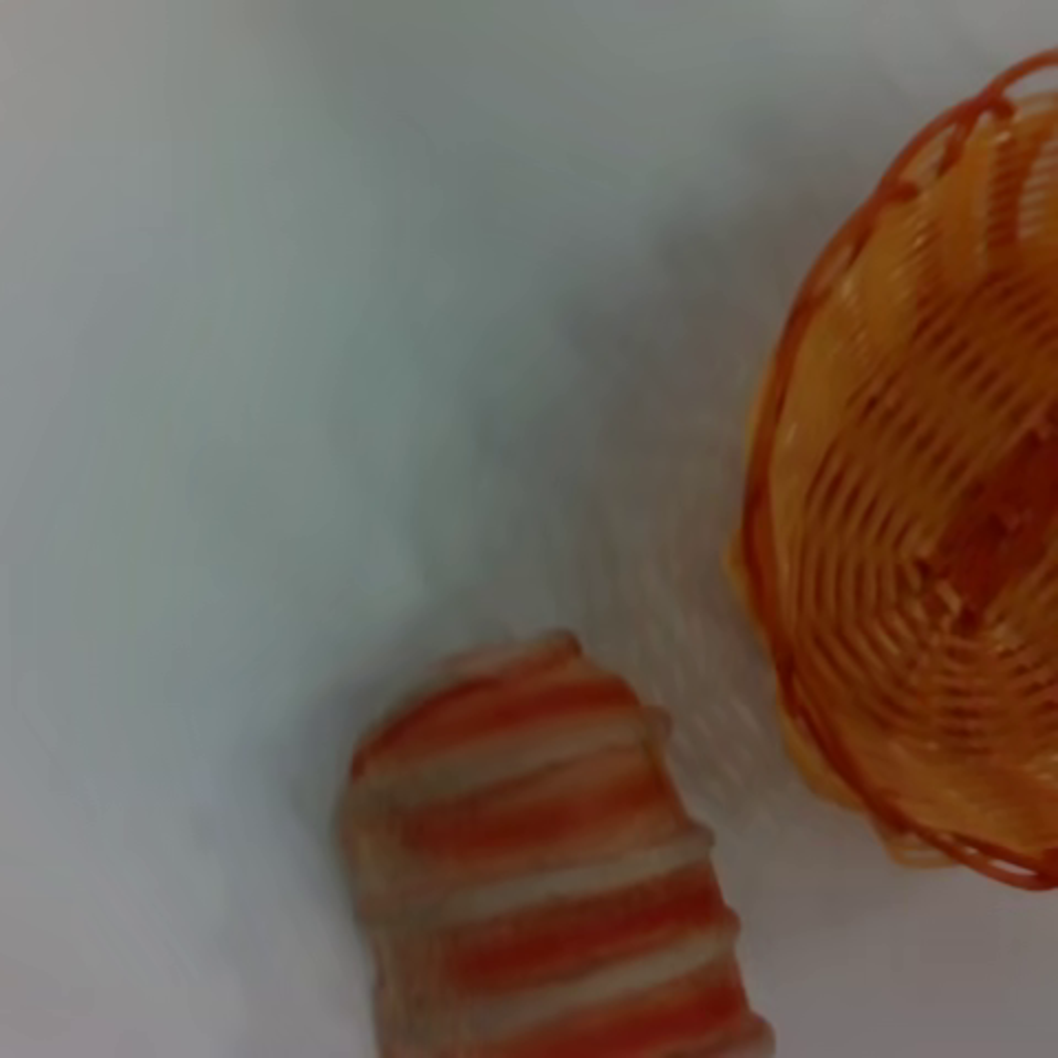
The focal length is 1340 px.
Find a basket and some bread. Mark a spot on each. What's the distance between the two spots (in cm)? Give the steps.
Basket: at (948, 508), depth ≈ 27.4 cm
Bread: at (552, 884), depth ≈ 21.4 cm
Gap across the image ≈ 10.8 cm
Depth gap = 27.4 - 21.4 = 6.0 cm
Straight-line distance = sqrt(gap across the image^2 + depth gap^2) = sqrt(10.8^2 + 6.0^2) = 12.4 cm
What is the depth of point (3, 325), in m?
0.258
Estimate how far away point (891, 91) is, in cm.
30.9
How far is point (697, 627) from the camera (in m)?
0.269
